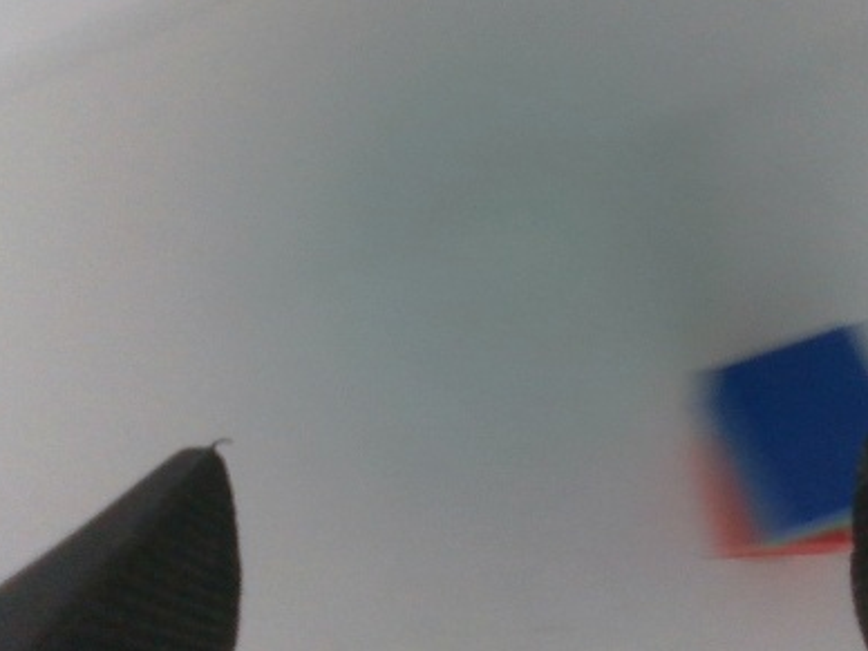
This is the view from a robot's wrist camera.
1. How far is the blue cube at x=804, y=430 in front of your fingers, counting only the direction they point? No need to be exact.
about 0.14 m
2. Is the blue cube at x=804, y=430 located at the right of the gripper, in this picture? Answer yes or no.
yes
